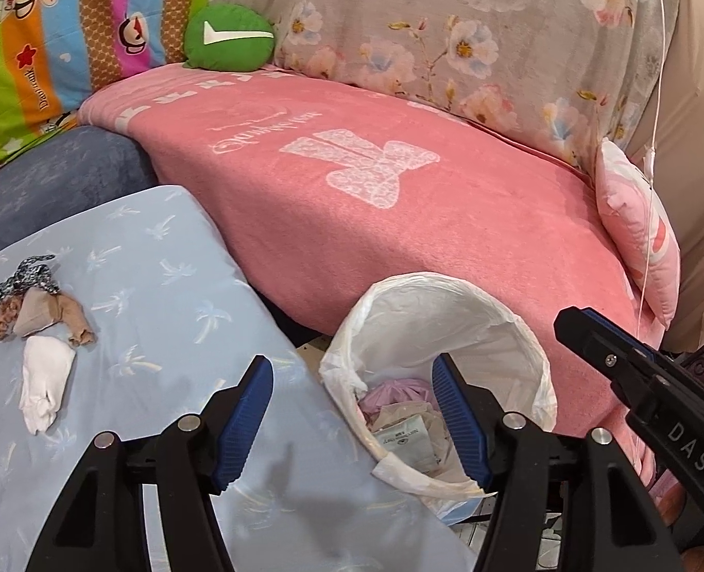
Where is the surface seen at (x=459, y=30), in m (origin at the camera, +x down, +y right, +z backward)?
(-0.713, 0.302, -0.633)

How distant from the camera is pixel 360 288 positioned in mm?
438

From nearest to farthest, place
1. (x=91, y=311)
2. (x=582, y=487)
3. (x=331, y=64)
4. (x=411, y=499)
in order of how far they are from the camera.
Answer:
1. (x=582, y=487)
2. (x=411, y=499)
3. (x=91, y=311)
4. (x=331, y=64)

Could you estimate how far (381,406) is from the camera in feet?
1.398

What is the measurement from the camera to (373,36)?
762 millimetres

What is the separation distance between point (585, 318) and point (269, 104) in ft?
2.491

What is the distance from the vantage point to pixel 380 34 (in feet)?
2.455

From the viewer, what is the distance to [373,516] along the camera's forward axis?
0.658 ft

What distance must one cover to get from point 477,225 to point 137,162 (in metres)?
0.739

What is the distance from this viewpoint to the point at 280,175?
0.427 metres

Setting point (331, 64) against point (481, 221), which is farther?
point (331, 64)

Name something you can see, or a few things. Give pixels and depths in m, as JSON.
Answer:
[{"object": "pale blue cushion", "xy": [166, 270], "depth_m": 0.326}, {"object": "white-lined trash bin", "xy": [511, 322], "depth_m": 0.349}, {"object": "bag-lined waste bin", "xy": [449, 312], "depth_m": 0.393}]

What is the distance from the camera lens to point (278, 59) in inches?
37.76

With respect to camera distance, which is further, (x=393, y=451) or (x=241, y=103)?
(x=241, y=103)

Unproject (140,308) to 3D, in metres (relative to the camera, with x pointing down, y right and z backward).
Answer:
(0.025, -0.225, -0.284)

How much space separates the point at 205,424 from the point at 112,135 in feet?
2.789

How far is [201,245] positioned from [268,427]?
0.242 m

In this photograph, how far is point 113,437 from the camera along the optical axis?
0.064 metres
